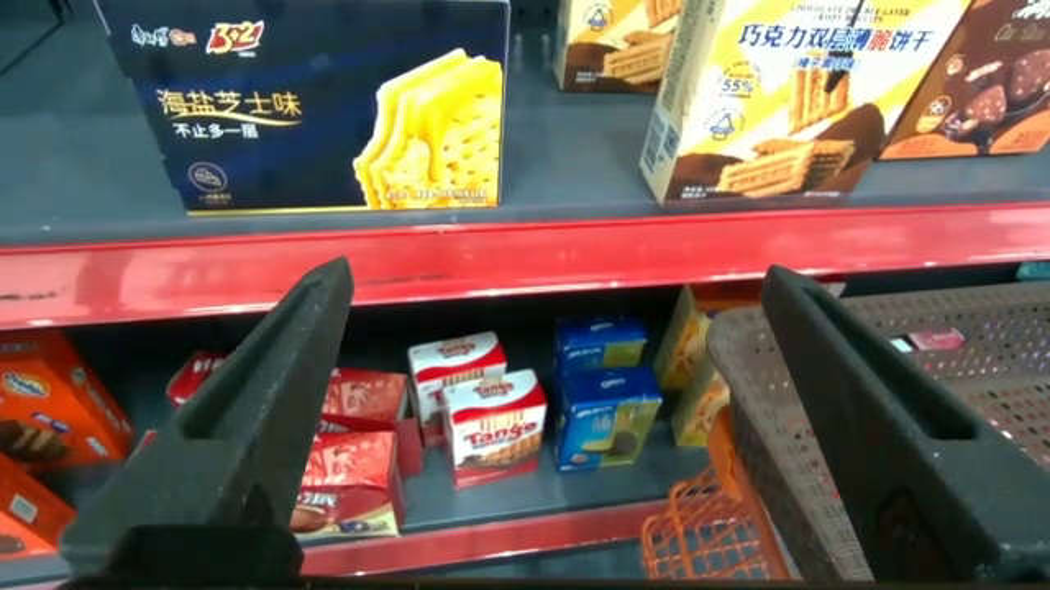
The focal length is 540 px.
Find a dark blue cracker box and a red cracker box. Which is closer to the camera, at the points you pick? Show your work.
Dark blue cracker box: at (322, 100), depth ~ 24.5 cm
Red cracker box: at (497, 403), depth ~ 56.1 cm
Comparison: 24.5 < 56.1
Closer to the camera: dark blue cracker box
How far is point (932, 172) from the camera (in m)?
0.344
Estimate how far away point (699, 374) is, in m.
0.655
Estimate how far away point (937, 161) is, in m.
0.353
